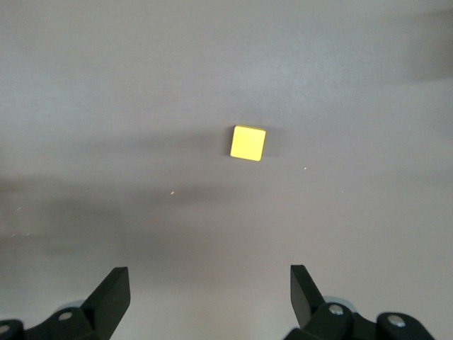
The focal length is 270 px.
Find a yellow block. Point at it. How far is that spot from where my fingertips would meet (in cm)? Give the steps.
Where the fingertips would meet: pixel (210, 270), depth ≈ 16.4 cm
Yellow block: pixel (248, 142), depth ≈ 44.3 cm
Forward = object depth - fingertip depth = 44.3 - 16.4 = 27.9 cm
Right of the fingertips ≈ 4.3 cm
Down from the fingertips ≈ -10.7 cm
Distance = √(forward² + right² + down²) = √(27.9² + 4.3² + (-10.7)²) = 30.2 cm
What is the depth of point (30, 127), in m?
0.498
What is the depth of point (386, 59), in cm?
44.1
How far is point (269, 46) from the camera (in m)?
0.446
